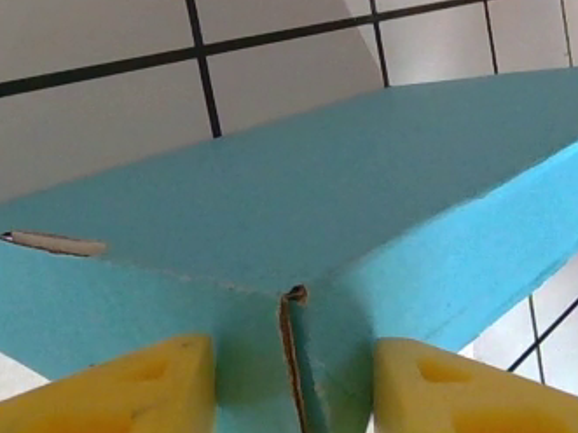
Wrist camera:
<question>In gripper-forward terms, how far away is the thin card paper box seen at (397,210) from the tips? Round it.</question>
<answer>I'd say 3 cm.</answer>
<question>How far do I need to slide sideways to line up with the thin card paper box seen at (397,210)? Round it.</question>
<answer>2 cm right, roughly.</answer>
